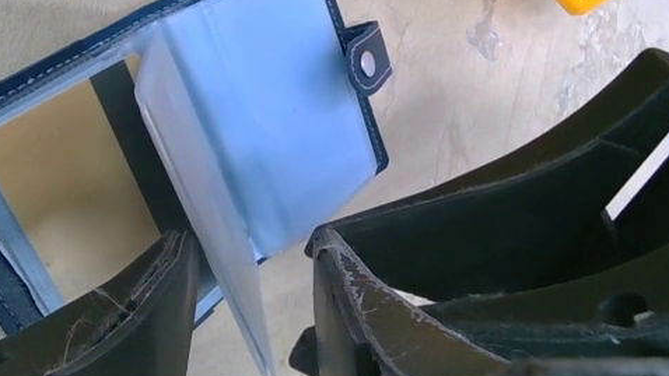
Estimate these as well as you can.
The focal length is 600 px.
Would the part of the card holder @ [55, 158] survive a crop that discards the right half of the image? yes
In photo terms, if a rope tied to the card holder @ [55, 158] is pulled rightwards, does the card holder @ [55, 158] move away from the centre or toward the centre? toward the centre
